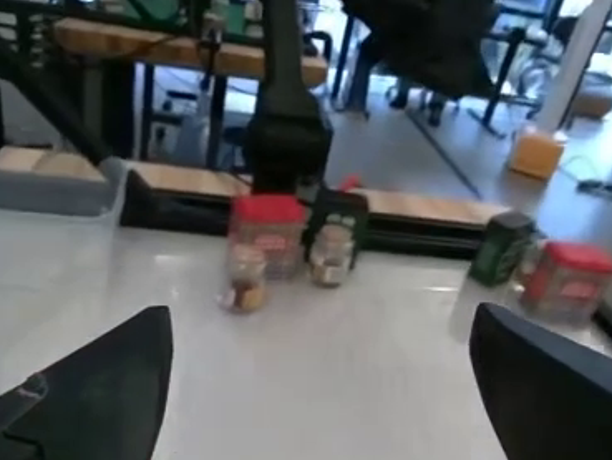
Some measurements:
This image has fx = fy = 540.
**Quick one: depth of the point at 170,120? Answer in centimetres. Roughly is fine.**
284 cm.

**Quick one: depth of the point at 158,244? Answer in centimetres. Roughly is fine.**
58 cm.

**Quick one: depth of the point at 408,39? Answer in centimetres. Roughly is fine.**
46 cm.

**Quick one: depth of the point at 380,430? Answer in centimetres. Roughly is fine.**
41 cm.

